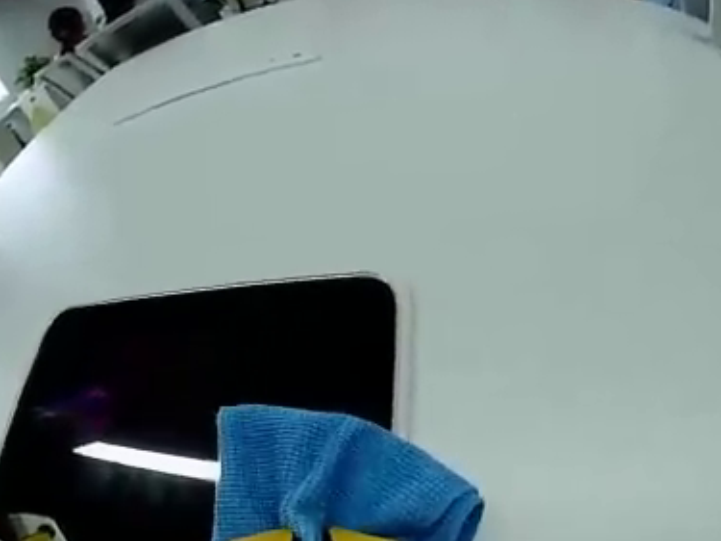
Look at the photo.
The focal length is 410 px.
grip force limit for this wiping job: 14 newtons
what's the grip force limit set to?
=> 14 newtons
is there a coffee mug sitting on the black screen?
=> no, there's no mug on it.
I need to know: is the blue cleaning cloth @ column 335, row 480 nearer the camera than the spot at pixel column 502, row 370 is?
=> yes
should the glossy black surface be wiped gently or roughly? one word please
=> gently
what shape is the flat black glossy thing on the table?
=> it's a rectangle with rounded corners.
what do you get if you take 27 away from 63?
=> 63 minus 27 is 36.
